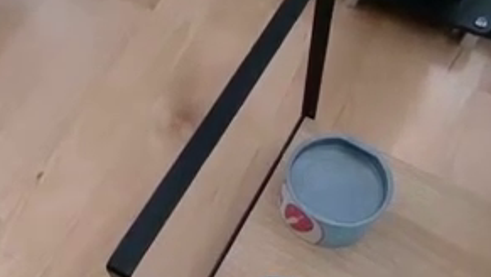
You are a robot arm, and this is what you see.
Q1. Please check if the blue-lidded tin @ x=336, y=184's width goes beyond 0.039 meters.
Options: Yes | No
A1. Yes

